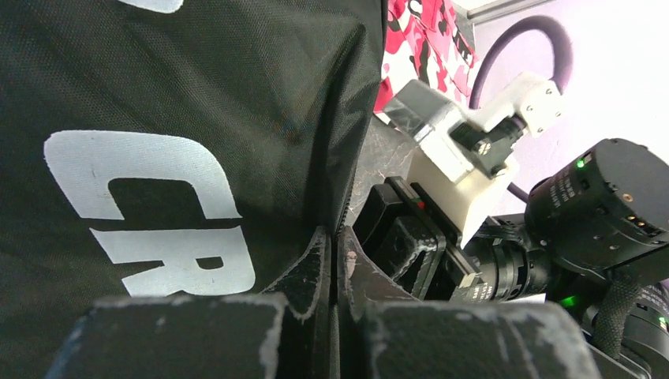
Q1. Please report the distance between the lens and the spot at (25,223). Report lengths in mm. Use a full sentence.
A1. Looking through the camera, the spot at (25,223) is about 144 millimetres away.

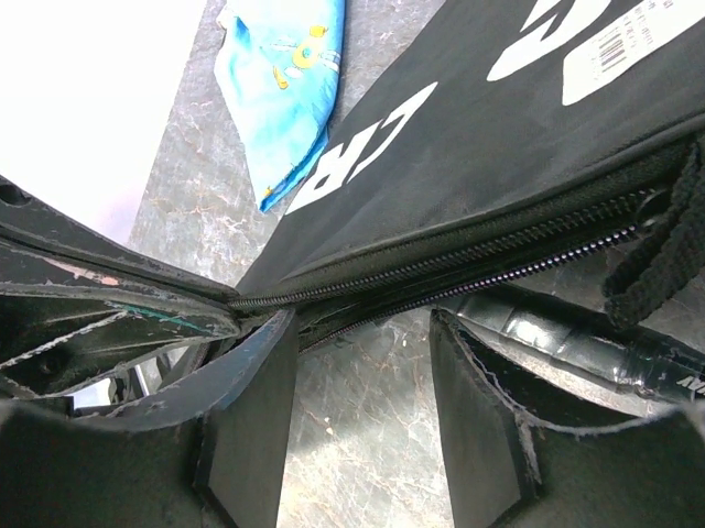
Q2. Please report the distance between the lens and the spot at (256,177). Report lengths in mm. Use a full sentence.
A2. Looking through the camera, the spot at (256,177) is about 416 millimetres away.

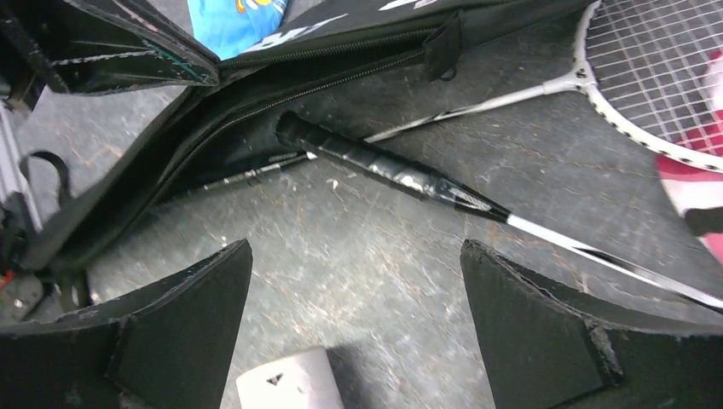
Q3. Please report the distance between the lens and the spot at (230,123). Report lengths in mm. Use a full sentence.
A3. Looking through the camera, the spot at (230,123) is about 253 millimetres away.

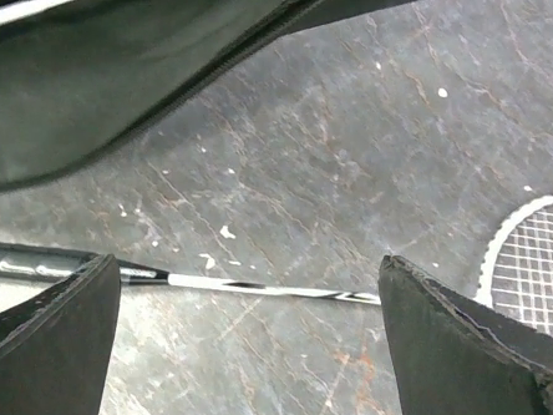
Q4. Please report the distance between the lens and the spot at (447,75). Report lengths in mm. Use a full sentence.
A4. Looking through the camera, the spot at (447,75) is about 434 millimetres away.

